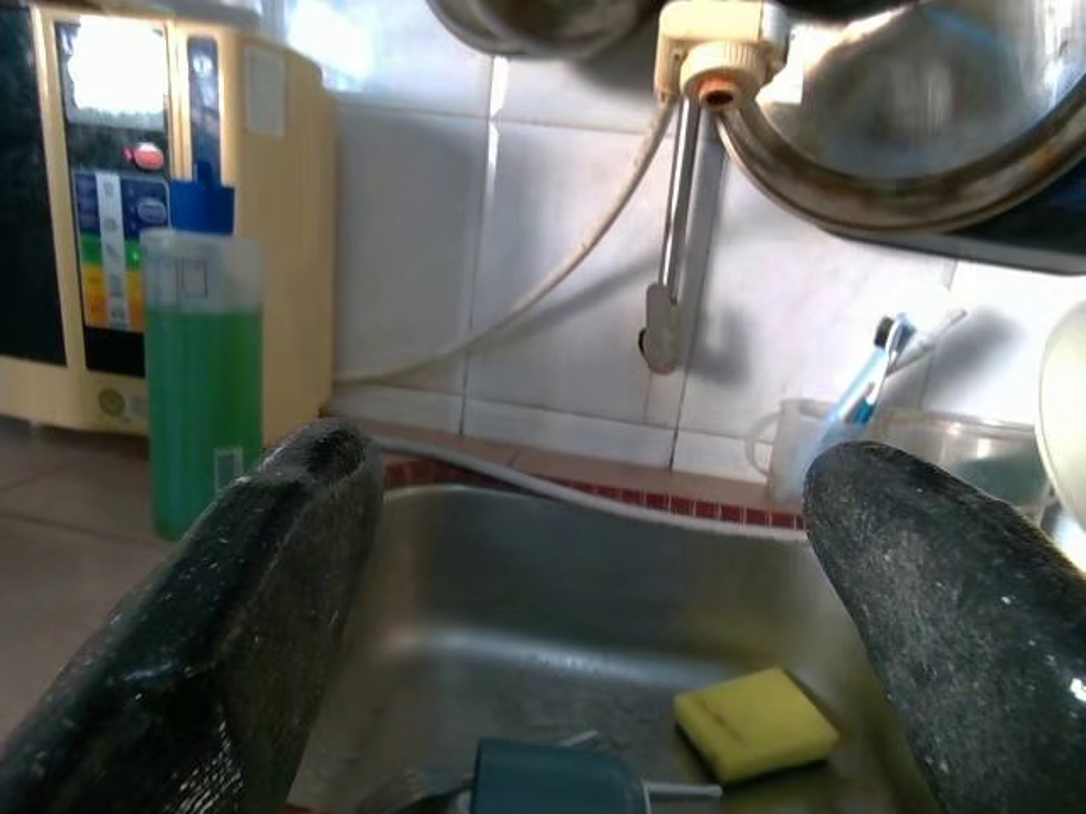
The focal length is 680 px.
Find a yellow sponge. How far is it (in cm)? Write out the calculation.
Location: (752, 724)
Opposite edges: (744, 677), (768, 771)
Span in pixels = √((768 - 744)² + (771 - 677)²) = 97 px
Physical span ≈ 6.9 cm
Distance = focal length × physical span / span in pixels = 680 × 6.9 / 97 = 48.4 cm
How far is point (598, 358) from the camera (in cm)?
59.0
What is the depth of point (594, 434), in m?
0.60
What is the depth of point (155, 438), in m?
0.37
